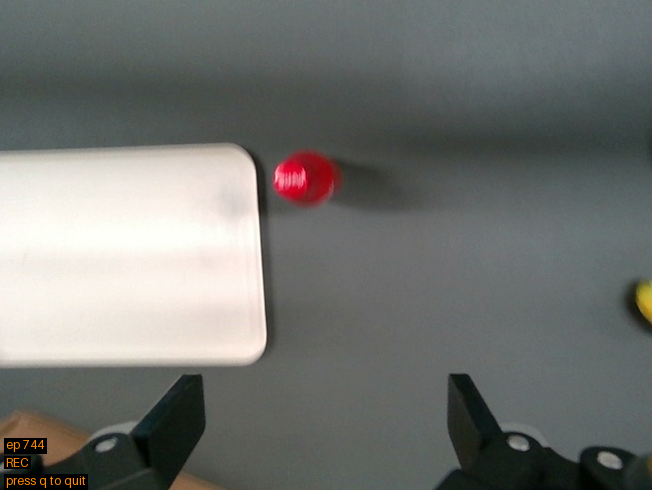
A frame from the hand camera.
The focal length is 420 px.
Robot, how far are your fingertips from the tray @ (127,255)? The gap is 17.1 in.
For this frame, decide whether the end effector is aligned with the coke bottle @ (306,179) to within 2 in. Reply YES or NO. NO.
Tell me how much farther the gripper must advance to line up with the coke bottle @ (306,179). The coke bottle @ (306,179): 7.1 in.
